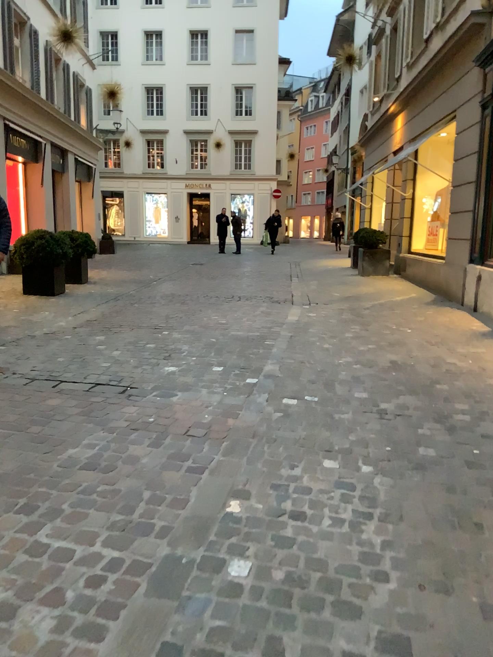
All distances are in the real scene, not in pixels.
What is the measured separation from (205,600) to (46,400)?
2.14 metres

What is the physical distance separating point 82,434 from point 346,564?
1.67m

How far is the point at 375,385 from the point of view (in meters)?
4.11

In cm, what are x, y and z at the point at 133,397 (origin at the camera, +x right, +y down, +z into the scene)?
(-74, 51, 361)

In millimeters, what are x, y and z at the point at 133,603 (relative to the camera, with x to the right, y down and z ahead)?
(-361, 910, 1755)

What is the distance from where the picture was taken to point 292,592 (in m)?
1.83

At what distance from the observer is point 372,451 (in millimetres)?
2939

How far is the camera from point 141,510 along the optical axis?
2.29 meters

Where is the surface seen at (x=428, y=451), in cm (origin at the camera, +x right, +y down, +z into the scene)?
(99, 70, 294)

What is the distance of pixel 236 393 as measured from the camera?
12.5 ft

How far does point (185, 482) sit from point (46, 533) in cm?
66

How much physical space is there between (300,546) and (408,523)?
0.50 metres

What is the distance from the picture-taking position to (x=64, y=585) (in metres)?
1.83

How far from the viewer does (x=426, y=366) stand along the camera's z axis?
4.61 m

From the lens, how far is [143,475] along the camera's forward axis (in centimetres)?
259

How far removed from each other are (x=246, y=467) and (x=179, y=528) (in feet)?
2.03

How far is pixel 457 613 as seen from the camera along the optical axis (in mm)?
1763

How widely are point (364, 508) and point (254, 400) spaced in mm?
1415
